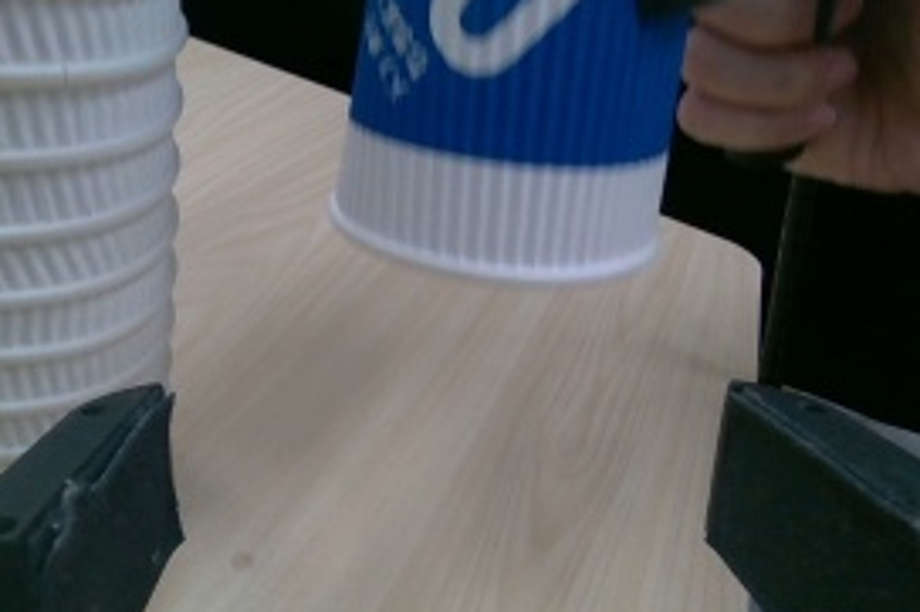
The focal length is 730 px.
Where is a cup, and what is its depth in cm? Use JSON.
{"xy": [519, 69], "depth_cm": 13.5}
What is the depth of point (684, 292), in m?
0.428
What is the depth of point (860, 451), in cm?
7.8
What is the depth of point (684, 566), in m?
0.255
